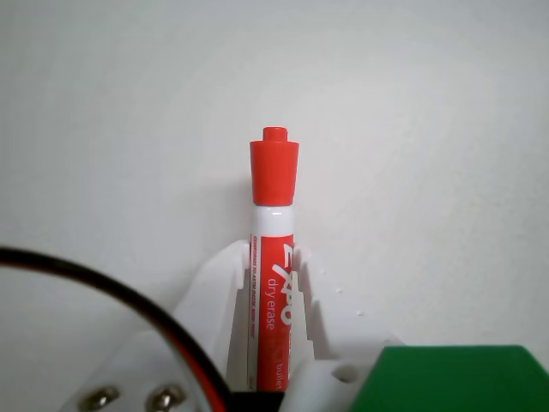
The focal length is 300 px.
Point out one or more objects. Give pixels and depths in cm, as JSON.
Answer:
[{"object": "red marker", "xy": [272, 274], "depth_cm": 13.3}]

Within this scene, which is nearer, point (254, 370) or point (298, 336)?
point (254, 370)

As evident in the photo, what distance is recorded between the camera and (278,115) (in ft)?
0.564

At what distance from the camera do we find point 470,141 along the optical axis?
16.8 centimetres

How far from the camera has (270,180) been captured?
0.127 m

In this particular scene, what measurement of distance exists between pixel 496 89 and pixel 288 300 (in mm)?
165

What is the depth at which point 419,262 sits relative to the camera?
0.546 ft

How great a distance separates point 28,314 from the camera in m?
0.174

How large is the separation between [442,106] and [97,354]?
24.3cm

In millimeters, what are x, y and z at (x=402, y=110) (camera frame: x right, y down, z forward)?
(74, -57, 169)

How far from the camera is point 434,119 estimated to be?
169mm

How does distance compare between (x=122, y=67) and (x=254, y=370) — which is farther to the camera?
(x=122, y=67)

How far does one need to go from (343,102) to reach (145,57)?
0.118 m

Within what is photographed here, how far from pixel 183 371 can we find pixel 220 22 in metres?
0.180

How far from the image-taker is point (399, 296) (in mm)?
166

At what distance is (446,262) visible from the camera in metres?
0.166

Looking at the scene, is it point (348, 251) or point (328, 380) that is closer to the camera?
point (328, 380)

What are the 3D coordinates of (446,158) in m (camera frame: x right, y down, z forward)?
(0.098, -0.029, 0.168)
